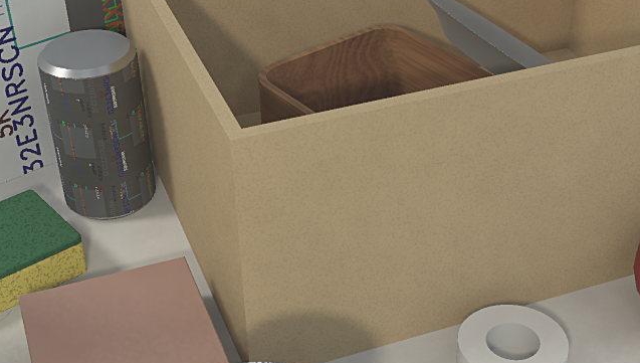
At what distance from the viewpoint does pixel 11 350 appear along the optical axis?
64.6 centimetres

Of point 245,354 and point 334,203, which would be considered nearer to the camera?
point 334,203

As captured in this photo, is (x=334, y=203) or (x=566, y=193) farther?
(x=566, y=193)

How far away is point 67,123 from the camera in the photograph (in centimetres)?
70.6

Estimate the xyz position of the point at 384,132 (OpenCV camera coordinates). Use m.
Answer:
(0.034, -0.026, 0.552)

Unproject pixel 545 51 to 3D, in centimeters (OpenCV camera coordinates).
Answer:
(20.3, -11.7, 94.3)

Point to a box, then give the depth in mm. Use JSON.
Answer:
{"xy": [122, 348], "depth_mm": 595}

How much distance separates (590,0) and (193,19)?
1.126ft

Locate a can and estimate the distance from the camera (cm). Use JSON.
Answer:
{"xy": [97, 123], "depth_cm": 70.4}

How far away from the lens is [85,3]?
77.2 cm

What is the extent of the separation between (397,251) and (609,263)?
16.2cm

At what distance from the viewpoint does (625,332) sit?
645 millimetres

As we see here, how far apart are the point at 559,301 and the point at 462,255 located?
0.090 meters

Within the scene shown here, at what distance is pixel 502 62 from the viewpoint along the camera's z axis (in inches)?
26.43

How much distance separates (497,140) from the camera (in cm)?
58.4

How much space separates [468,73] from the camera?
77.7 centimetres

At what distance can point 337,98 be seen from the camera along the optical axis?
836 millimetres

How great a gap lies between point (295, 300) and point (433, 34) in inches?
14.53
